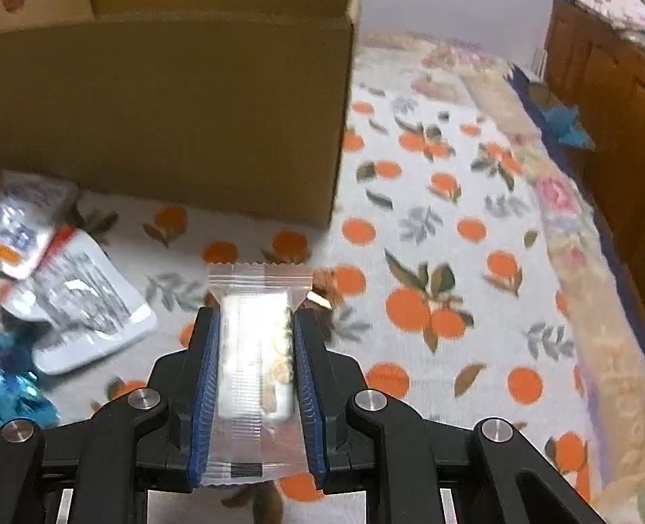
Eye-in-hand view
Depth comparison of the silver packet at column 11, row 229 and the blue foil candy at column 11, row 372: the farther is the silver packet.
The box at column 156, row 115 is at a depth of 196 mm.
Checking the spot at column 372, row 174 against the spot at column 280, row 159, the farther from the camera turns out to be the spot at column 372, row 174.
